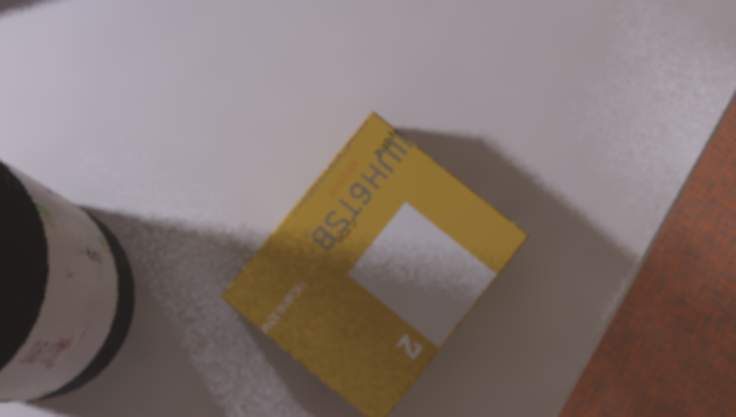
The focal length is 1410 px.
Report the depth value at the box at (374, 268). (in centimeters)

50.8 cm

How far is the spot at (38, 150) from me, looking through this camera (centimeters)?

54.2 cm

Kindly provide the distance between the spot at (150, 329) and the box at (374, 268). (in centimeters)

9.1 cm

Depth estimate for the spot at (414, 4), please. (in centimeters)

54.9 cm

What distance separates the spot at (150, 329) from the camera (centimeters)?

53.4 cm

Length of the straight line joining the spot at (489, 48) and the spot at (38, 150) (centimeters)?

17.9 cm

